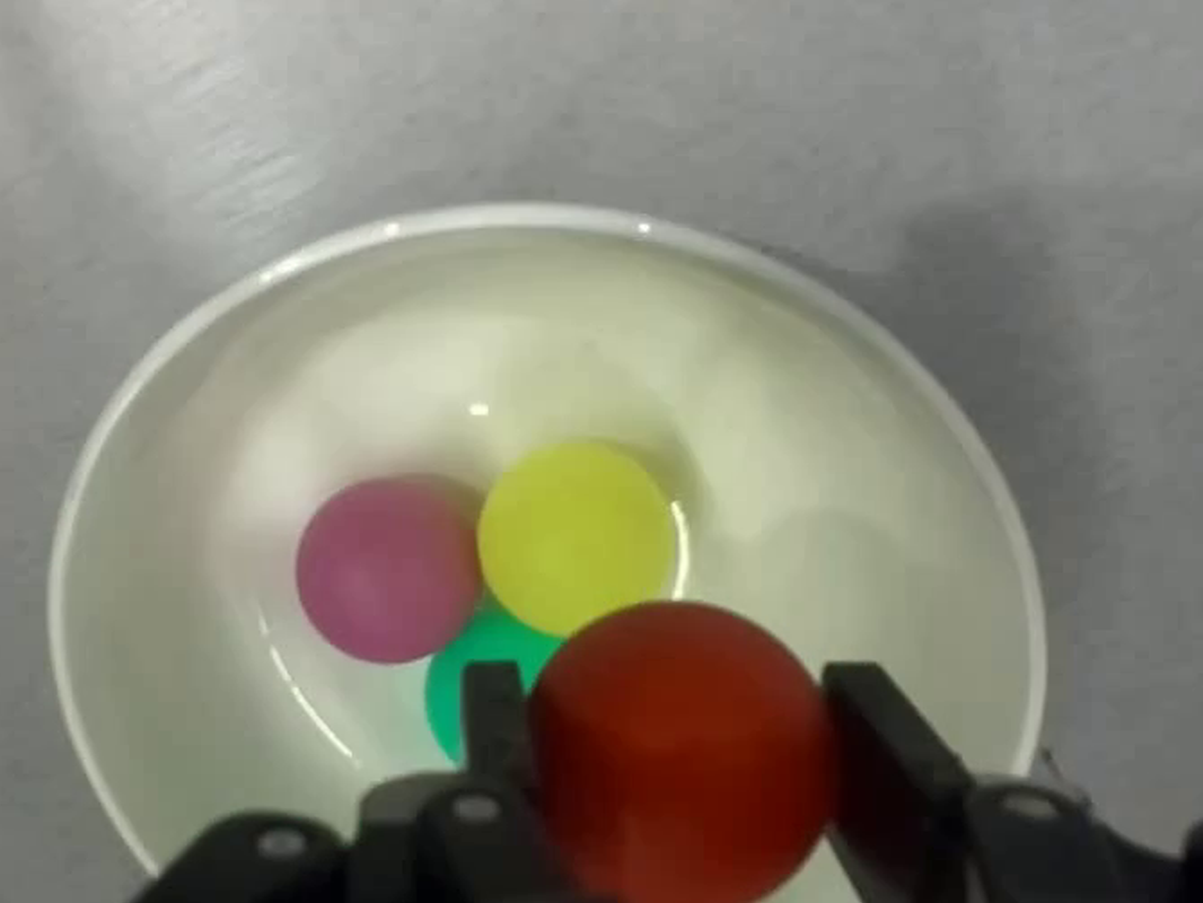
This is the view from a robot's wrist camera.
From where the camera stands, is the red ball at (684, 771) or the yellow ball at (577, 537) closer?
the red ball
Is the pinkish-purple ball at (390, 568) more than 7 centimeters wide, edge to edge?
no
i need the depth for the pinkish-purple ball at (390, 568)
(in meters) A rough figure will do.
0.27 meters
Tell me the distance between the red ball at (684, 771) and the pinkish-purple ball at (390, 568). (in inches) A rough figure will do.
5 inches
